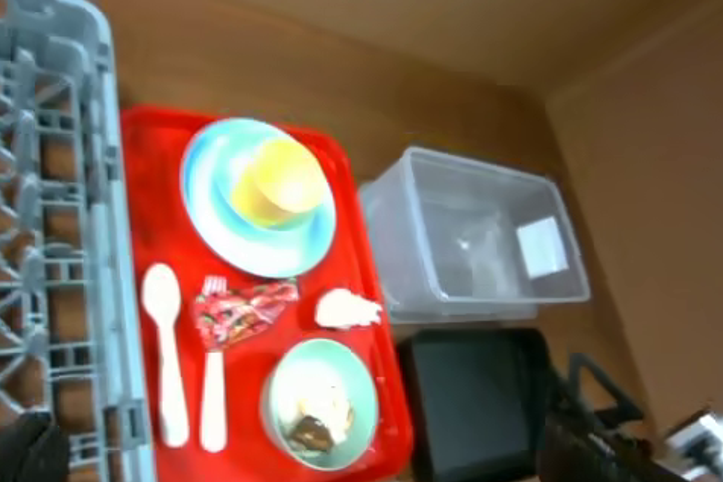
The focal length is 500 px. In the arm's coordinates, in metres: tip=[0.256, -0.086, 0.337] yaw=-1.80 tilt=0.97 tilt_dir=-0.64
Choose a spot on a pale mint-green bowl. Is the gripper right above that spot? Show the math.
Pale mint-green bowl: pixel (327, 351)
Spot straight below the gripper: (68, 458)
Gap right in the picture ≈ 0.227 m
Gap up in the picture ≈ 0.107 m
Picture right, in the arm's axes = (cos(yaw), sin(yaw)) = (cos(-1.80), sin(-1.80)) = (-0.227, -0.974)
Picture up, in the arm's axes = (-sin(yaw), cos(yaw)) = (0.974, -0.227)
Move = gap right · picture right + gap up · picture up = 0.227 · (-0.227, -0.974) + 0.107 · (0.974, -0.227) = (0.053, -0.245) m
Target = tip + move = (0.256, -0.086) + (0.053, -0.245) = (0.309, -0.331) m
Distance to move = √(0.053² + (-0.245)²) = 0.251 m
Lined up (within 0.02 m)? 0.251 ≥ 0.02, so no
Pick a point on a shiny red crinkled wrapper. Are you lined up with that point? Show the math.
Shiny red crinkled wrapper: pixel (236, 313)
Spot straight below the gripper: (68, 458)
Gap right in the picture ≈ 0.128 m
Gap up in the picture ≈ 0.135 m
Picture right, in the arm's axes = (cos(yaw), sin(yaw)) = (cos(-1.80), sin(-1.80)) = (-0.227, -0.974)
Picture up, in the arm's axes = (-sin(yaw), cos(yaw)) = (0.974, -0.227)
Move = gap right · picture right + gap up · picture up = 0.128 · (-0.227, -0.974) + 0.135 · (0.974, -0.227) = (0.102, -0.155) m
Target = tip + move = (0.256, -0.086) + (0.102, -0.155) = (0.358, -0.241) m
Distance to move = √(0.102² + (-0.155)²) = 0.186 m
Lined up (within 0.02 m)? 0.186 ≥ 0.02, so no
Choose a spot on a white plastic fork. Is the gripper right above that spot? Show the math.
White plastic fork: pixel (216, 285)
Spot straight below the gripper: (68, 458)
Gap right in the picture ≈ 0.107 m
Gap up in the picture ≈ 0.162 m
Picture right, in the arm's axes = (cos(yaw), sin(yaw)) = (cos(-1.80), sin(-1.80)) = (-0.227, -0.974)
Picture up, in the arm's axes = (-sin(yaw), cos(yaw)) = (0.974, -0.227)
Move = gap right · picture right + gap up · picture up = 0.107 · (-0.227, -0.974) + 0.162 · (0.974, -0.227) = (0.133, -0.141) m
Target = tip + move = (0.256, -0.086) + (0.133, -0.141) = (0.389, -0.227) m
Distance to move = √(0.133² + (-0.141)²) = 0.194 m
Lined up (within 0.02 m)? 0.194 ≥ 0.02, so no
